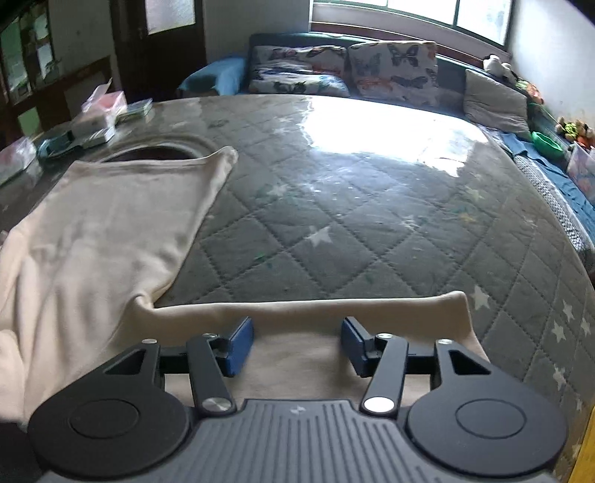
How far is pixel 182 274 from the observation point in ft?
0.65

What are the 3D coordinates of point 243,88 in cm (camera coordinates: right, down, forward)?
(-32.5, -103.0, 143.7)

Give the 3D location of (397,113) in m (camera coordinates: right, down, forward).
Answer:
(0.187, -0.268, 0.441)

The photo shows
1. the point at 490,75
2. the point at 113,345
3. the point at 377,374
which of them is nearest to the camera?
the point at 377,374

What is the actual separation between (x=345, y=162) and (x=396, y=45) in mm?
1741

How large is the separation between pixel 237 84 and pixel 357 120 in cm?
134.5

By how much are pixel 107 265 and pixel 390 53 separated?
1940 millimetres

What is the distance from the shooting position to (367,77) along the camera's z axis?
1.49 metres

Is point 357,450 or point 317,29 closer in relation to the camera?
point 357,450

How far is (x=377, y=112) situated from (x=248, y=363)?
0.46 metres

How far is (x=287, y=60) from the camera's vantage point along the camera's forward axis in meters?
1.46

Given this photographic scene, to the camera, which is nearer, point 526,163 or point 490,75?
point 526,163

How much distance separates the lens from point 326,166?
30.0 cm

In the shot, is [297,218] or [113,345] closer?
[113,345]

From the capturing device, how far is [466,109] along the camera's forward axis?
1.50 metres

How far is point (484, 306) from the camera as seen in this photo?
18.4 centimetres

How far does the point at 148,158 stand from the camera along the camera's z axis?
1.069ft

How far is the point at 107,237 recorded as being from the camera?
224 mm

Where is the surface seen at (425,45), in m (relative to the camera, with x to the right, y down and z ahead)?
(0.861, -1.423, 1.297)

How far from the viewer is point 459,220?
248mm

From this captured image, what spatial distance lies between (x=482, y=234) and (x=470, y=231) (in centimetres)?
1.5

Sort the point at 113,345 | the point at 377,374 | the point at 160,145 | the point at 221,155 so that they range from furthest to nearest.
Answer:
the point at 160,145, the point at 221,155, the point at 113,345, the point at 377,374

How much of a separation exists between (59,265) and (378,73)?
75.04 inches
